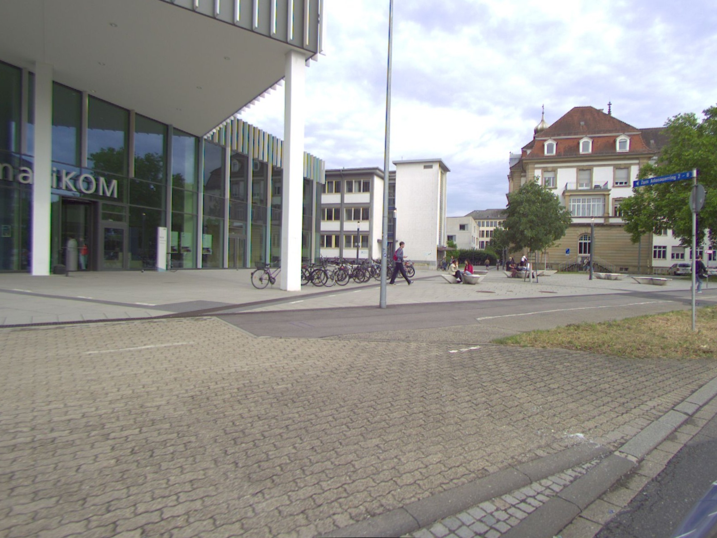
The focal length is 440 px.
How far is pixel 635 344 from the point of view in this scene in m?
7.39

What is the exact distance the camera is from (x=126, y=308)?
9.64m

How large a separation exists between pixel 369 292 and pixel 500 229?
13453 millimetres

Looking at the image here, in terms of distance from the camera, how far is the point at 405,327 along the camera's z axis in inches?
338

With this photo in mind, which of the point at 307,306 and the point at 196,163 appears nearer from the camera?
the point at 307,306

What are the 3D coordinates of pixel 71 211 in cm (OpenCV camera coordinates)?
(-2299, -439, 3618)

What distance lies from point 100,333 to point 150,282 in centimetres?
987

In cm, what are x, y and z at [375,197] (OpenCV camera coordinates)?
(207, -824, 5295)

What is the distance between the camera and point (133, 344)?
6.40m

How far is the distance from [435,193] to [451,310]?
43.8 metres

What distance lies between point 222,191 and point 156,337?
2435 cm

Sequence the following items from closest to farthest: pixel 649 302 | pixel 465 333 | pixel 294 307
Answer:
pixel 465 333 → pixel 294 307 → pixel 649 302

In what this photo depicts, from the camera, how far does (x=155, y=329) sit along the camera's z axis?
7482mm

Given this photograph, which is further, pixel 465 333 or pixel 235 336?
pixel 465 333

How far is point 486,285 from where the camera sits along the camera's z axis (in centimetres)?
1992

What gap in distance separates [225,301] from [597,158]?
5953 cm

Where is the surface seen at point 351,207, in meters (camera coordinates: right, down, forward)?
(-0.85, -7.04, 53.31)

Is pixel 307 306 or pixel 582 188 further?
pixel 582 188

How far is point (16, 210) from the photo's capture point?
1810 centimetres

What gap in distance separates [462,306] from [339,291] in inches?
205

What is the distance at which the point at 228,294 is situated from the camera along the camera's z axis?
13352mm

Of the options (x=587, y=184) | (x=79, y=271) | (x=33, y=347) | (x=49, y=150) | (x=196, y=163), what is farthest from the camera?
(x=587, y=184)

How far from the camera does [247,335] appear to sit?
7.27m
